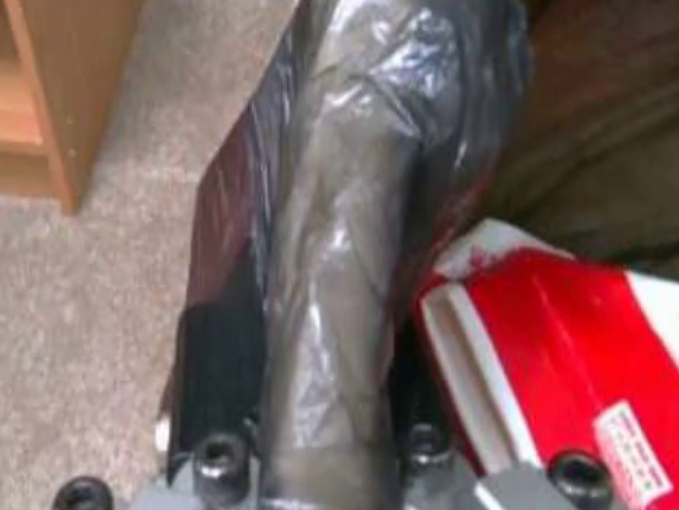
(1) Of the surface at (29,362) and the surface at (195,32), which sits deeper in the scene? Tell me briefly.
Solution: The surface at (195,32), I'd say.
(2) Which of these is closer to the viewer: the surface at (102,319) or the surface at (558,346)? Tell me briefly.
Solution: The surface at (558,346), I think.
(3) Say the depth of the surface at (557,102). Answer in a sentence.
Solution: The camera is 22.9 cm from the surface at (557,102).
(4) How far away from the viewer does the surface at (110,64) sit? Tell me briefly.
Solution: Maybe 66.7 cm.
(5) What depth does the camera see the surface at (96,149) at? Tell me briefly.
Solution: Around 64.5 cm.
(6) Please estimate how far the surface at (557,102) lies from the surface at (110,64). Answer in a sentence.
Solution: My estimate is 53.4 cm.
